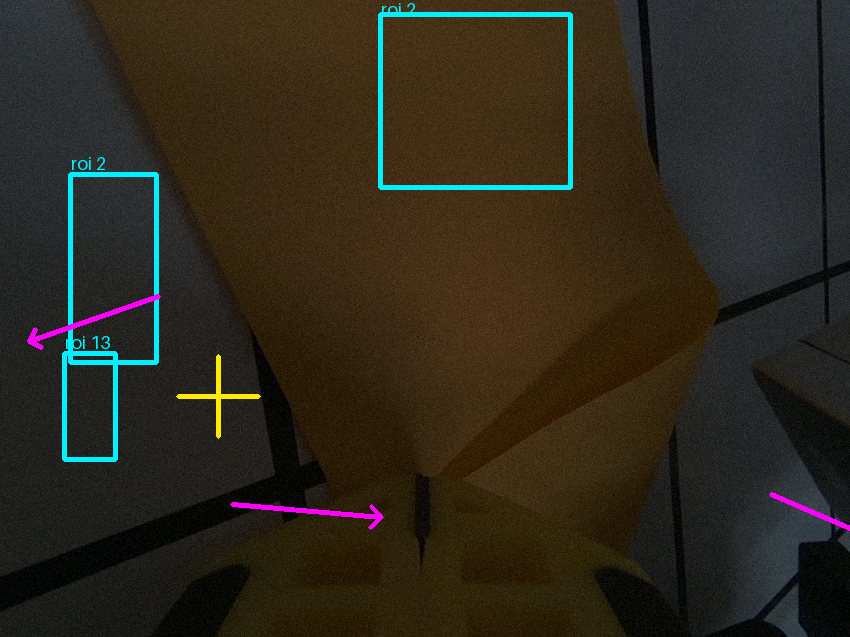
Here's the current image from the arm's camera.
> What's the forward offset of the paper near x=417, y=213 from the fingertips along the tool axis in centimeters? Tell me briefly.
Something like 2 cm.
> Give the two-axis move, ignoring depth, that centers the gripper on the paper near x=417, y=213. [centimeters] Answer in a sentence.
The offset is 0 cm to the left and 4 cm up.
